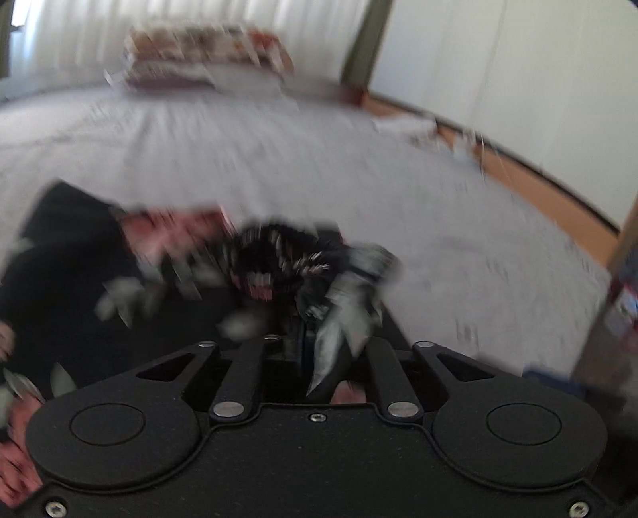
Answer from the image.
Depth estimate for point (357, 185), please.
The camera is separated from point (357, 185) by 50.6 cm.
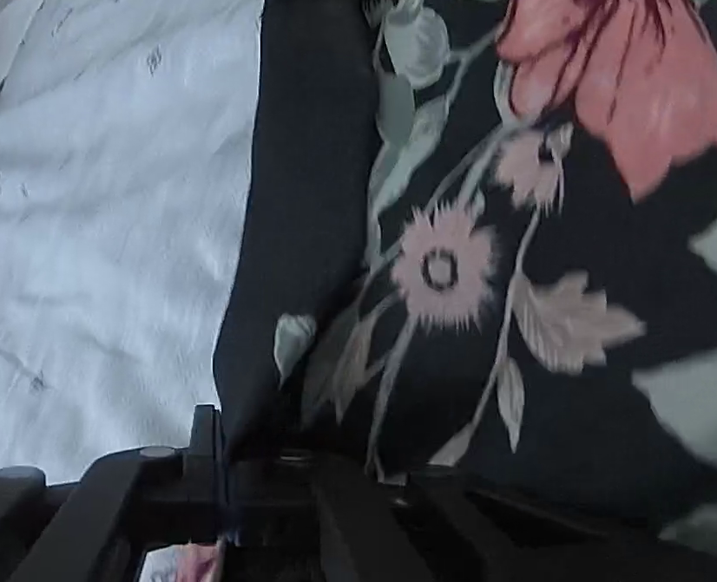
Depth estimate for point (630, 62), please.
The camera is separated from point (630, 62) by 11.0 cm.
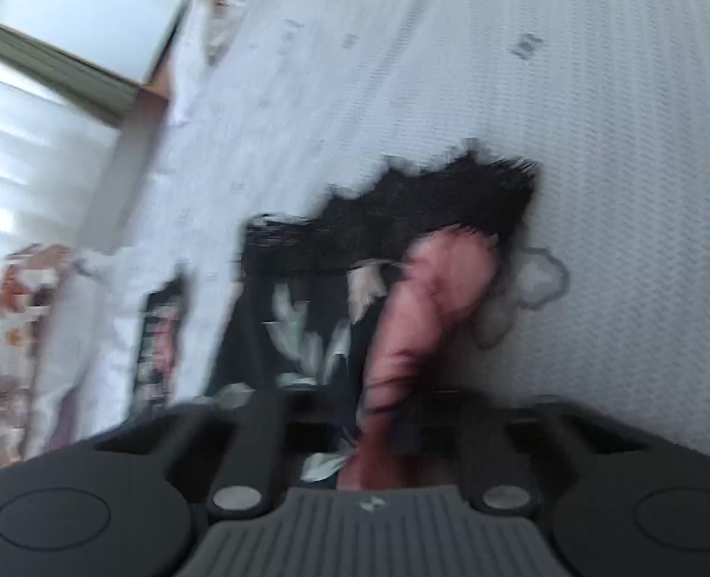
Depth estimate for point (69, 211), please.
The camera is separated from point (69, 211) by 133.9 cm.
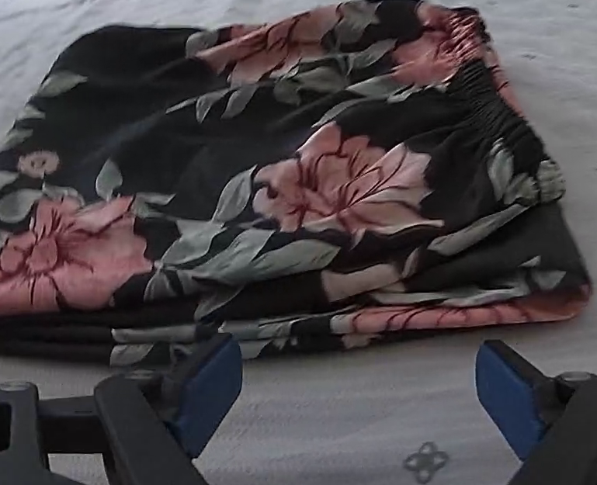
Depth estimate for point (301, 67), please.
The camera is separated from point (301, 67) by 34.9 cm.
